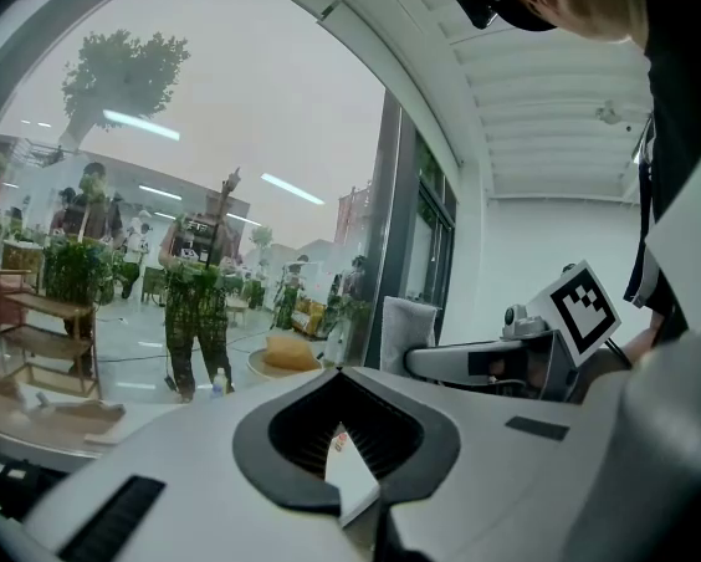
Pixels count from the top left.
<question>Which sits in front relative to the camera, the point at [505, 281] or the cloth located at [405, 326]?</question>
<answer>the cloth located at [405, 326]</answer>
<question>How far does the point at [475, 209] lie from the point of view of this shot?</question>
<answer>152.0 cm</answer>
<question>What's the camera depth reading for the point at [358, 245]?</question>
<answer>92.9 cm</answer>
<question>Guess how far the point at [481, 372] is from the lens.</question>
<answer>13.5 cm</answer>
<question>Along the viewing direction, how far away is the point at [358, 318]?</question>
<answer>94.2 cm</answer>
